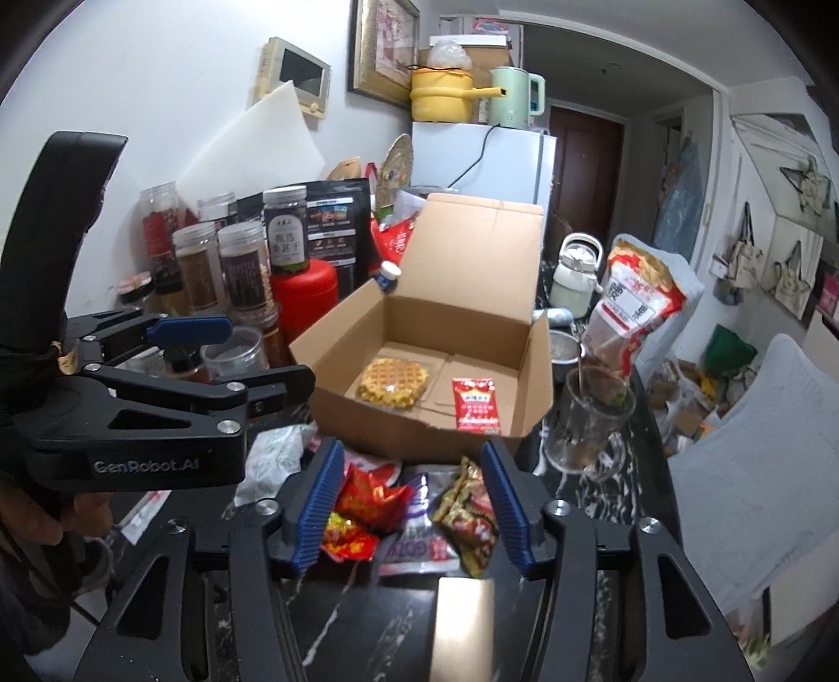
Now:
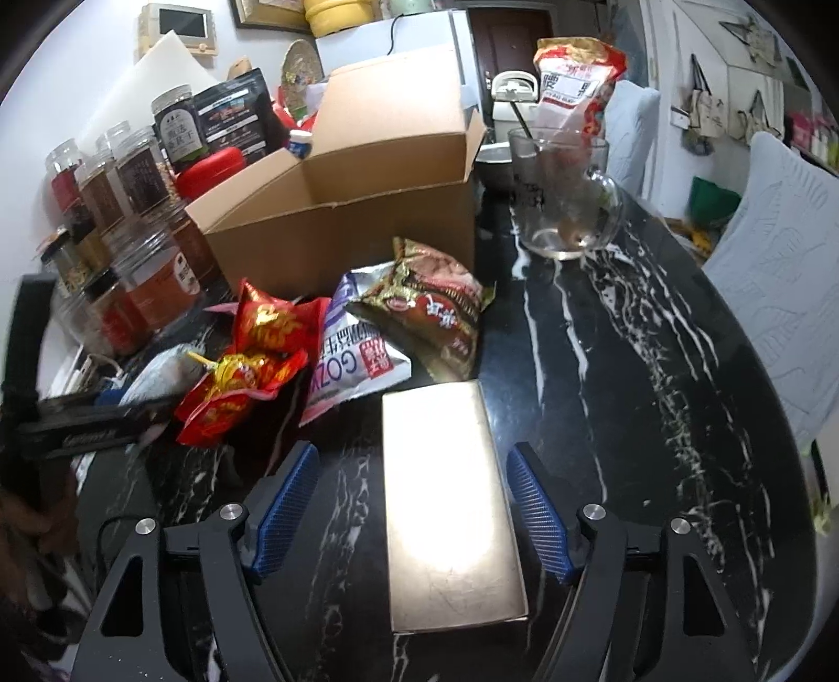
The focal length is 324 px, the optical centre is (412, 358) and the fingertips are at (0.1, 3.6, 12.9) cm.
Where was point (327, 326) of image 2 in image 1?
[409, 517]
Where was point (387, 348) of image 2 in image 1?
[448, 548]
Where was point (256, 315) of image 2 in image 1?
[360, 497]
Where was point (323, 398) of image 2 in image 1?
[398, 563]
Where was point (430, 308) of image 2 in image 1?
[477, 529]
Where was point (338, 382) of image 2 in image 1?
[411, 556]
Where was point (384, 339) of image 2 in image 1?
[447, 541]
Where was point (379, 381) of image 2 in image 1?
[438, 565]
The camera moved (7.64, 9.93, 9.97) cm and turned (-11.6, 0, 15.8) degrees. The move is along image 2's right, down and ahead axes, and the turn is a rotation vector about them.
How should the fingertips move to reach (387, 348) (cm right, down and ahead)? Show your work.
Same point in image 1: (448, 548)
Lens distortion: too large to triangulate
Depth by eye ≈ 16.1 cm
Right of the camera = (x - centre x) * depth / focal length = (387 - 412) * 16.1 / 324 = -1.2 cm
Down from the camera = (y - centre y) * depth / focal length = (348 - 358) * 16.1 / 324 = -0.5 cm
Offset = (right, down, depth) - fingertips = (-1.2, -0.5, 16.1) - (0.1, 3.6, 12.9) = (-1.3, -4.1, 3.2) cm
If I closed now, would that point be between the fingertips? no
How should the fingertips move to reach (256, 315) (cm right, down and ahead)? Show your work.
Same point in image 1: (360, 497)
Lens distortion: too large to triangulate
Depth by eye ≈ 17.6 cm
Right of the camera ≈ -9.4 cm
Down from the camera ≈ -2.6 cm
Offset = (right, down, depth) - fingertips = (-9.4, -2.6, 17.6) - (0.1, 3.6, 12.9) = (-9.5, -6.2, 4.7) cm
If I closed now, would that point be between the fingertips? no
